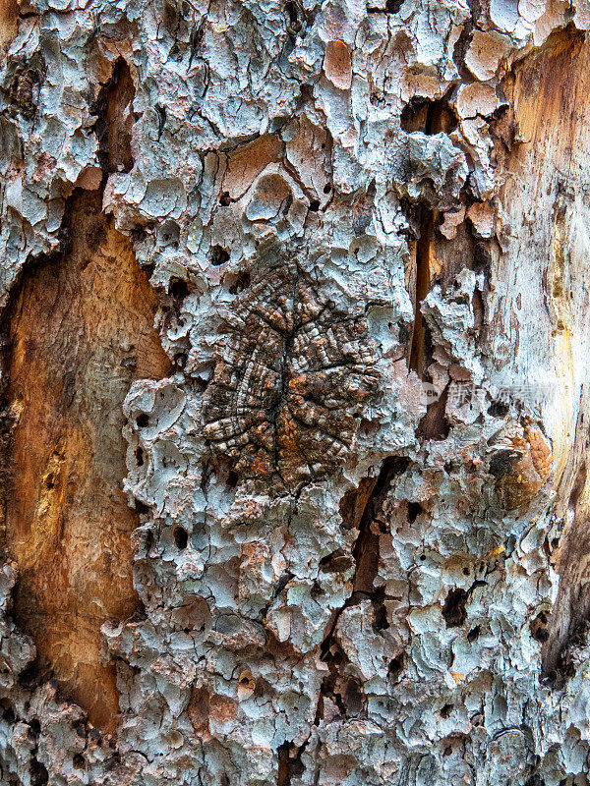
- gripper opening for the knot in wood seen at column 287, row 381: 6.4 centimeters
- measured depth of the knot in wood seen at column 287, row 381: 31.5 centimeters
